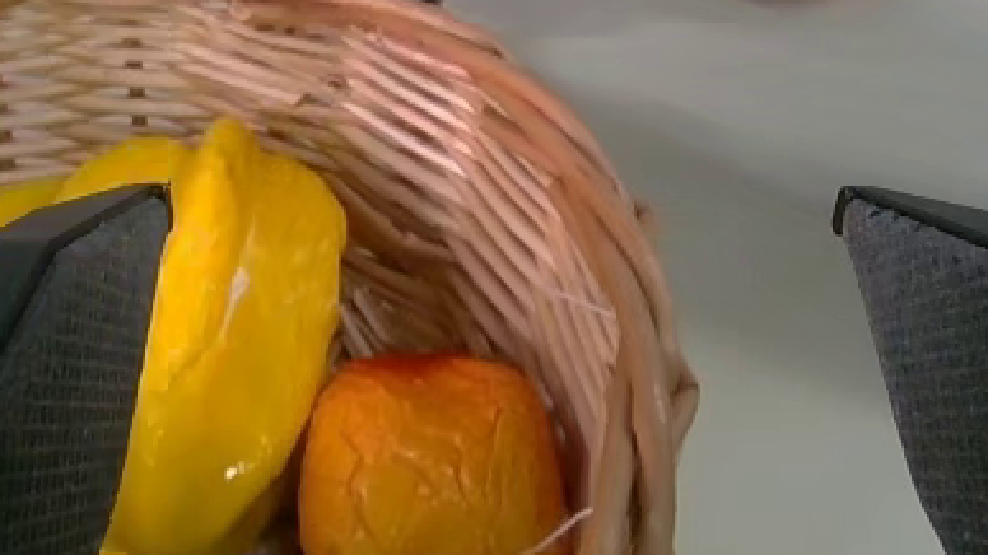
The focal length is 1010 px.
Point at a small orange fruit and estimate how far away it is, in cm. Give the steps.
Position in the image: (431, 495)
Opposite edges: (301, 498), (564, 498)
Apparent size = 564 - 301 = 263 px
True size ≈ 4.7 cm
Distance = focal length * true size / apparent size = 1010 * 4.7 / 263 = 18.0 cm
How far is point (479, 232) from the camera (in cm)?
20.9
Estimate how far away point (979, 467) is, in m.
0.079
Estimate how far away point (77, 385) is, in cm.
8.0
